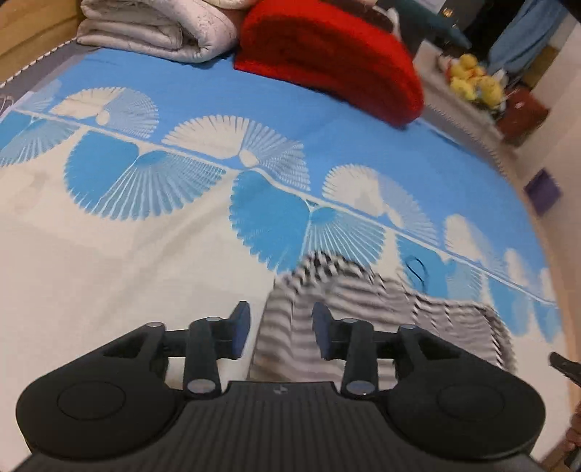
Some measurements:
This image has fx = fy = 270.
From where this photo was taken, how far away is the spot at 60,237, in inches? 10.2 inches.
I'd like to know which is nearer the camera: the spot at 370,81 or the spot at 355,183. The spot at 355,183.
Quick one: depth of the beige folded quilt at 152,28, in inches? 19.4 inches.
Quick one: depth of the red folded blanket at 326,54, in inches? 22.0 inches.
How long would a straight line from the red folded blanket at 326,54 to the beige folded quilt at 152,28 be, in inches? 18.8 inches.
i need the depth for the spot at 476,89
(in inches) 38.2 inches.
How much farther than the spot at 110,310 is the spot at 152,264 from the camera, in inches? 1.8 inches.
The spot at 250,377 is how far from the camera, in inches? 9.8 inches.
